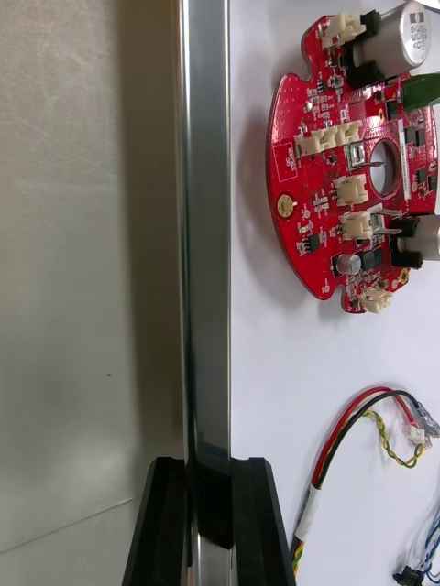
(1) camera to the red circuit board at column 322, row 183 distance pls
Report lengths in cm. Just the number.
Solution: 11.4
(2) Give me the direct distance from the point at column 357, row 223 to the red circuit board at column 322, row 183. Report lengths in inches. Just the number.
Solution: 0.7
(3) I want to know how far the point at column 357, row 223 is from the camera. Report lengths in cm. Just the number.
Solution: 11.7
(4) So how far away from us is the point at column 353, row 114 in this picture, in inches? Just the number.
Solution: 4.6
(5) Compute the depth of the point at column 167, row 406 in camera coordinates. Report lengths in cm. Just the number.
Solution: 11.4
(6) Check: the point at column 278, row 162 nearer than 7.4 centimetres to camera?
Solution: nope
